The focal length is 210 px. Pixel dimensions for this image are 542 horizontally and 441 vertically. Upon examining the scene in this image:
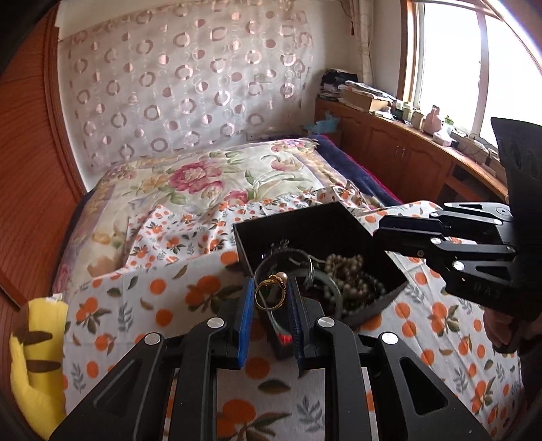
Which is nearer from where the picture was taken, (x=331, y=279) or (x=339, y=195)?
(x=331, y=279)

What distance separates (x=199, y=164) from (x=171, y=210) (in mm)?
388

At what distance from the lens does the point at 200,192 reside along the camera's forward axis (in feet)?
2.781

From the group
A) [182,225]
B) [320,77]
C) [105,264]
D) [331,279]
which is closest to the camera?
[331,279]

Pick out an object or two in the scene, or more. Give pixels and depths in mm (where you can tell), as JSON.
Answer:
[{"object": "yellow plush toy", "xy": [34, 356]}, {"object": "cluttered cabinet", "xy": [406, 153], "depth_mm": 1137}, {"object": "cloth", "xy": [136, 305], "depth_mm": 190}, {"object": "pearl", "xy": [269, 299], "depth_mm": 182}, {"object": "floral quilt", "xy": [203, 176], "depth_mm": 935}]

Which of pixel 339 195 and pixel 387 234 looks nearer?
pixel 387 234

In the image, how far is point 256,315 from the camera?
19.2cm

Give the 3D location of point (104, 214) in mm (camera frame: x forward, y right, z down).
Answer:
(656, -687, -67)

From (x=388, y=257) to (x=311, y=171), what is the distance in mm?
879

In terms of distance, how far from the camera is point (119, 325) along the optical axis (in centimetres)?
16.9

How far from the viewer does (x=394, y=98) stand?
4.250 feet

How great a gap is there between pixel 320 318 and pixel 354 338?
0.017 meters

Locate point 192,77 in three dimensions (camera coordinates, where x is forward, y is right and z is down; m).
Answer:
(1.329, -0.662, -1.300)

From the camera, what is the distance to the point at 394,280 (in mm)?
169

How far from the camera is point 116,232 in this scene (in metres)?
0.612

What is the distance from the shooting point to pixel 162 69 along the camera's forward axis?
1.162 m

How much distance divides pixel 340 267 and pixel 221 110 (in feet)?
6.209

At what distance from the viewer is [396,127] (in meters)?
1.137
